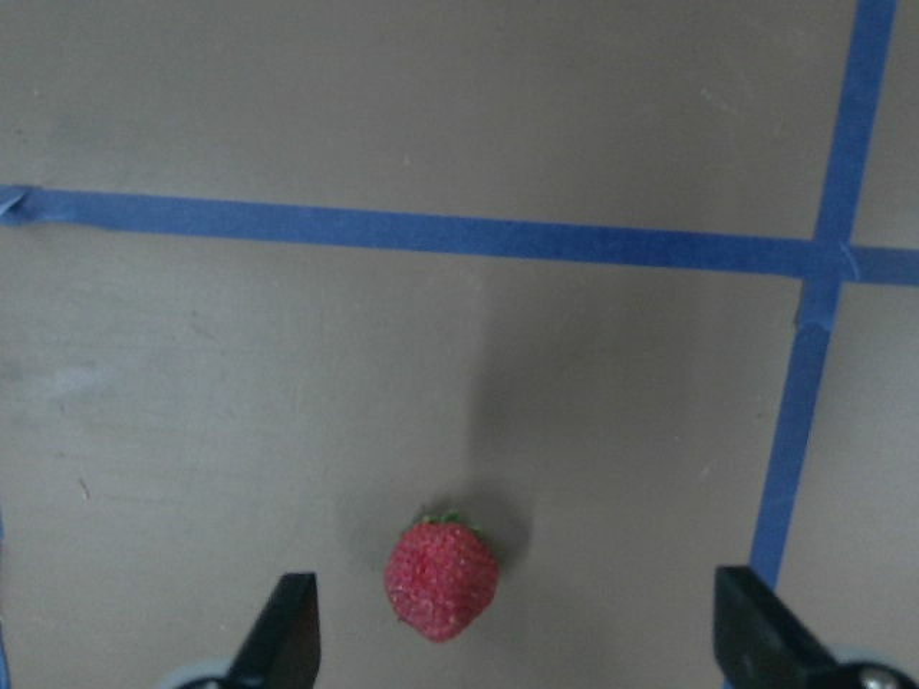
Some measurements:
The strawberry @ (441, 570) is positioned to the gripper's left.
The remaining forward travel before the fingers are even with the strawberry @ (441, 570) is 0.015 m.
